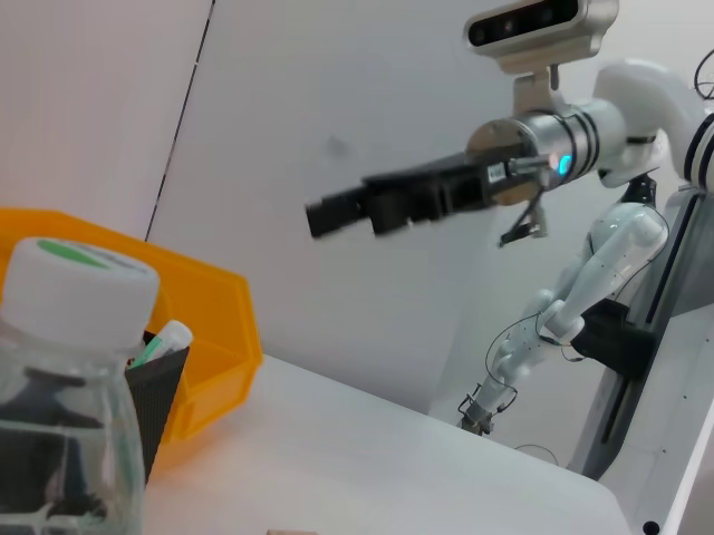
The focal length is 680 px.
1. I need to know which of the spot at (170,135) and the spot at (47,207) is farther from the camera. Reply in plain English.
The spot at (170,135) is the farther one.
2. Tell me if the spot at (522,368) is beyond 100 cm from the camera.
Yes.
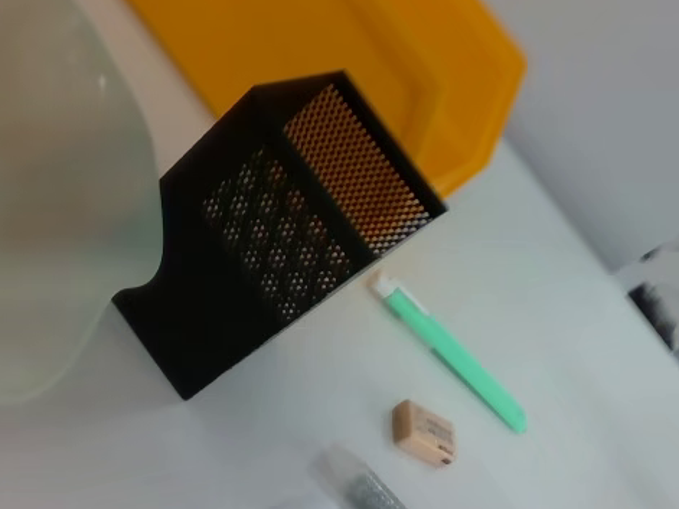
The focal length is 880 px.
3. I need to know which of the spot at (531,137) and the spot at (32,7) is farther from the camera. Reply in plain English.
The spot at (531,137) is the farther one.
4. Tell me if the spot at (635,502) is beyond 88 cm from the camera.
No.
